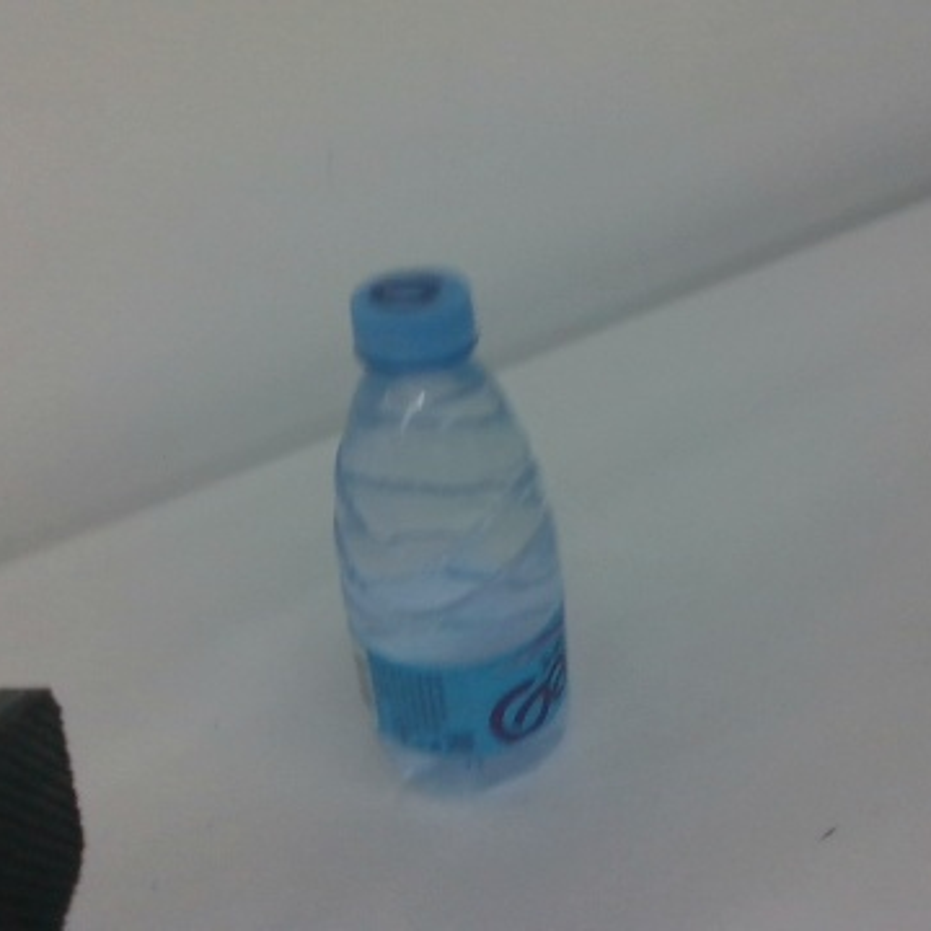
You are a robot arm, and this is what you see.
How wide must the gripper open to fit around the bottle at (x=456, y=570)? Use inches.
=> roughly 2.5 inches
